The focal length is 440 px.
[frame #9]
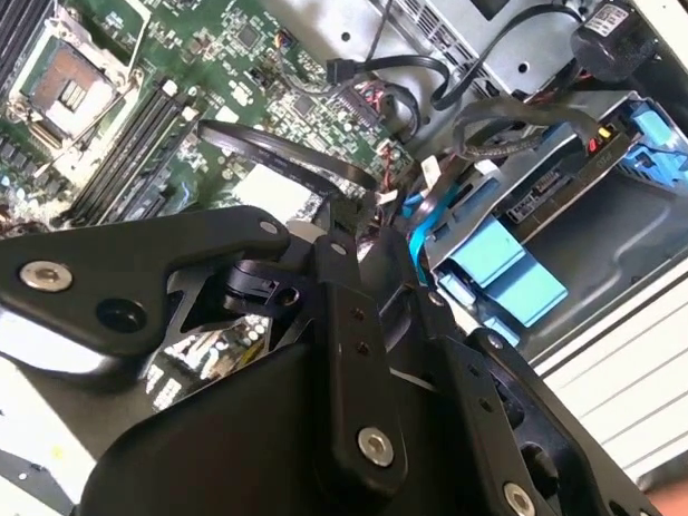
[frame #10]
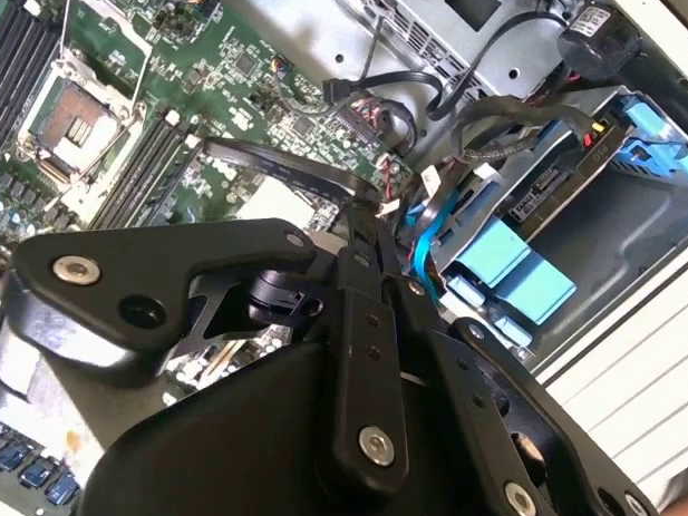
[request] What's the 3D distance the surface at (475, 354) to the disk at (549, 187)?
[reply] 0.123 m
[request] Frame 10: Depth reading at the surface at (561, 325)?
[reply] 0.222 m
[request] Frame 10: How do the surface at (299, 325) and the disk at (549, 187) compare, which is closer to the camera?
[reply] the surface at (299, 325)
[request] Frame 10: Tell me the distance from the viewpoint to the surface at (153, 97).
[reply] 0.323 m
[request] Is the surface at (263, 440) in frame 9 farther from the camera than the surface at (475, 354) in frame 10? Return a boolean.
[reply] false
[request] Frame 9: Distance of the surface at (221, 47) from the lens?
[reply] 0.306 m
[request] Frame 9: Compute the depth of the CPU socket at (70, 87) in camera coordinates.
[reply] 0.323 m
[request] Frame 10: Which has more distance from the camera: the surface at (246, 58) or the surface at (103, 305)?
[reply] the surface at (246, 58)
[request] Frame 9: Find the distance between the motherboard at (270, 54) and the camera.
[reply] 0.305 m
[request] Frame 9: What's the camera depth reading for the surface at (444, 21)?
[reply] 0.220 m
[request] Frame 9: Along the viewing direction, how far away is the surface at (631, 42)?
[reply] 0.177 m
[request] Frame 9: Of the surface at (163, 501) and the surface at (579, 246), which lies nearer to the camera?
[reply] the surface at (163, 501)
